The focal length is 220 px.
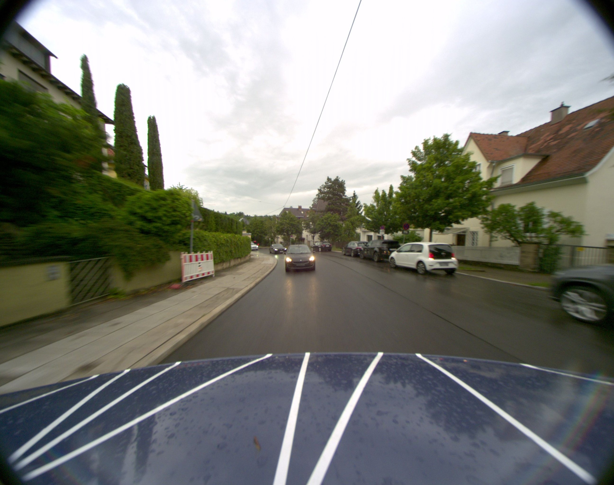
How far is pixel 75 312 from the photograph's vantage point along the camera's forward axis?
15.5ft

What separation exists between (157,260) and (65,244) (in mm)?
2112

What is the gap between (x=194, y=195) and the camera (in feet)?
90.0

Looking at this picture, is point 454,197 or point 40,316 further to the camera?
point 454,197

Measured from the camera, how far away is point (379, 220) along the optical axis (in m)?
19.8

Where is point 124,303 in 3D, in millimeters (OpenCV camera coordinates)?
(-4666, 1478, 5482)

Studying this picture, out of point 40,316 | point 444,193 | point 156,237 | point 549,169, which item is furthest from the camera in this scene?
point 549,169

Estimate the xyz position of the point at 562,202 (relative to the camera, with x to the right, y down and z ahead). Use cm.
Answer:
(1419, -235, 1205)

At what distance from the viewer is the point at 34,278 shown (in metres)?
3.87

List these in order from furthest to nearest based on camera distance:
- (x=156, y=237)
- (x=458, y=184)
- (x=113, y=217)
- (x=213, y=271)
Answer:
(x=458, y=184)
(x=213, y=271)
(x=113, y=217)
(x=156, y=237)

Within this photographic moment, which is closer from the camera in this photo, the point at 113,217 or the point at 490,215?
the point at 113,217

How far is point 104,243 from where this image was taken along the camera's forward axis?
17.6 ft

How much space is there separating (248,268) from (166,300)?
7478mm

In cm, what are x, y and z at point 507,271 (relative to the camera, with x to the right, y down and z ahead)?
(1143, 152, 1236)

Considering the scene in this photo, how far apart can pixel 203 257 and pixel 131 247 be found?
2906mm

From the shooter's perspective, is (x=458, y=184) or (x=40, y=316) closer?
(x=40, y=316)

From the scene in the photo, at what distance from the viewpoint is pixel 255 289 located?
8.01m

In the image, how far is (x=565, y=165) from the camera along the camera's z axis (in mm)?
12451

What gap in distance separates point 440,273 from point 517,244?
712 centimetres

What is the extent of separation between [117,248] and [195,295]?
2276mm

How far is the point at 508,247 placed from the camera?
49.1ft

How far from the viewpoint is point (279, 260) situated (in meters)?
21.3

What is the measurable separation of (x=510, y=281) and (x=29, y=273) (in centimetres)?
1498
